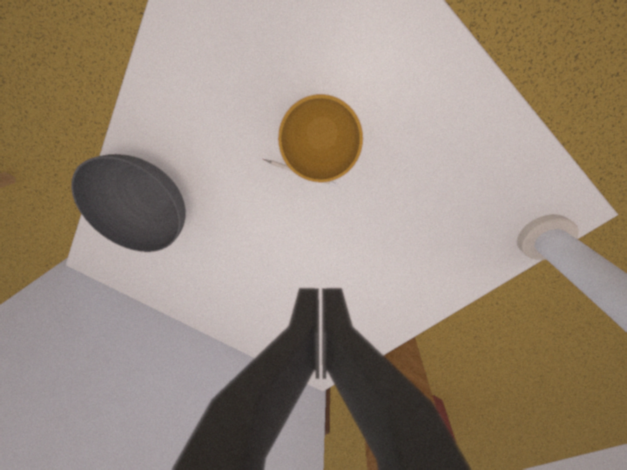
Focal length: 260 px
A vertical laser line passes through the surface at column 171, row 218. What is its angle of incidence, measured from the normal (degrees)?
approx. 37°
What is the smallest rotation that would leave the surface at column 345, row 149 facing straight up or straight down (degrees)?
approx. 56°
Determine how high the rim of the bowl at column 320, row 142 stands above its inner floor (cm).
approx. 5.9 centimetres
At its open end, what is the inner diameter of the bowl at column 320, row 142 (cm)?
approx. 11.1 centimetres
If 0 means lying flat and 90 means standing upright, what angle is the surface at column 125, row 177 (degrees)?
approx. 31°
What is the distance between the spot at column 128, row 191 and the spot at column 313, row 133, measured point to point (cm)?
approx. 36.8 centimetres
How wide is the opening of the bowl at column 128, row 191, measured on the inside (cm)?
approx. 17.1 centimetres
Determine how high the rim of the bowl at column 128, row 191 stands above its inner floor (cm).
approx. 7.1 centimetres
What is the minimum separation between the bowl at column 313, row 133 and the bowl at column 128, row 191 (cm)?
approx. 19.2 centimetres
